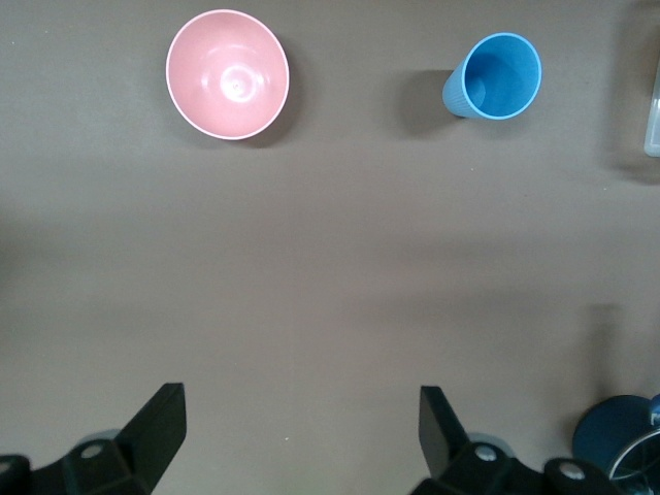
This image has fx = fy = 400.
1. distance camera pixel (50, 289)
~52.4 cm
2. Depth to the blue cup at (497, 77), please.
~46.4 cm
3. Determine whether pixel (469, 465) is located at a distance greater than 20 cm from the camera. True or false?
false
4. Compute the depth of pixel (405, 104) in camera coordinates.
~49.3 cm
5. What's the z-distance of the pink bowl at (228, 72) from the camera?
~47.0 cm
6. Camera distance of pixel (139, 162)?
~49.5 cm
